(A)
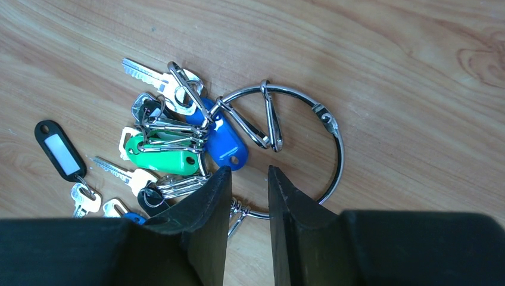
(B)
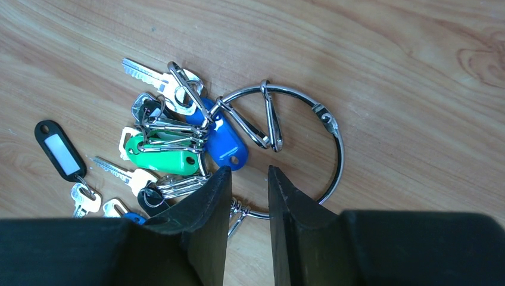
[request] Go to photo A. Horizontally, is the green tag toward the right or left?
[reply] left
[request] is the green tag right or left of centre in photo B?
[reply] left
